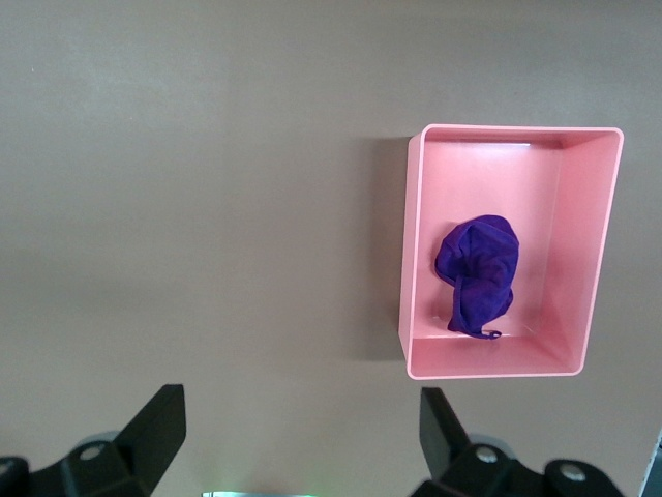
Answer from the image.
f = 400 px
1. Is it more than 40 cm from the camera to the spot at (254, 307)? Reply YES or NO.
YES.
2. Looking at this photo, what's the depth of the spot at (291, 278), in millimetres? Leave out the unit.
587
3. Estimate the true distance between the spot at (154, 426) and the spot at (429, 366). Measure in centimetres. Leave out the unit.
47.2
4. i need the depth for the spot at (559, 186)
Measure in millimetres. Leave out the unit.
572
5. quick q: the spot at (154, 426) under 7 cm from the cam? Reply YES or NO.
NO.
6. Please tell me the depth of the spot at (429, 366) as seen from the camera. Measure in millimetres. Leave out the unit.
544
